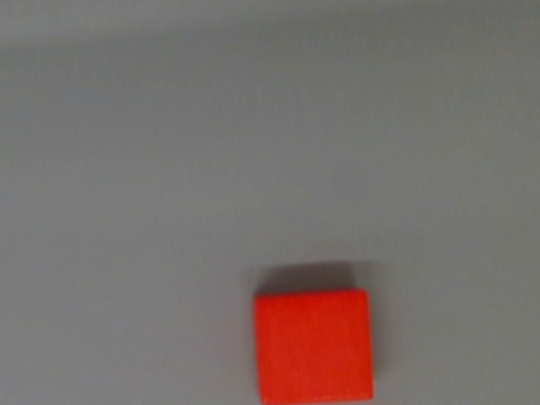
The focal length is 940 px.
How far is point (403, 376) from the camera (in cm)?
39.4
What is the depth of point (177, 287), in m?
0.40
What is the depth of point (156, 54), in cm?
39.0
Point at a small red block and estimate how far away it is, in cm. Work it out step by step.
Pixel: (311, 336)
Opposite edges: (256, 352), (369, 344)
Apparent size = √((369 - 256)² + (352 - 344)²) = 113 px
Actual size ≈ 4.5 cm
Depth = focal length · actual size / apparent size = 940 · 4.5 / 113 = 37.4 cm
